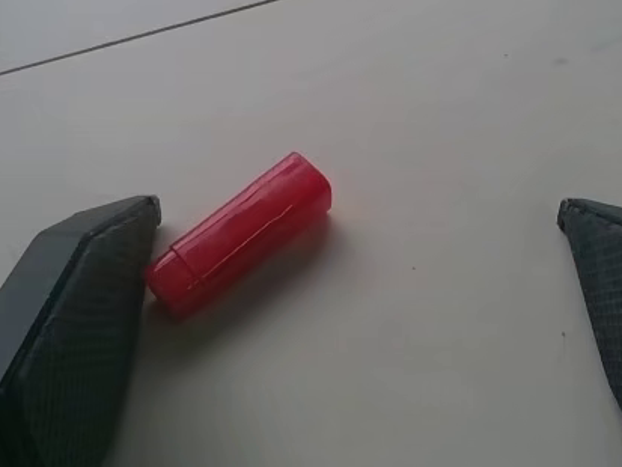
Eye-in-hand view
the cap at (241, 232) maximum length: 3.3cm
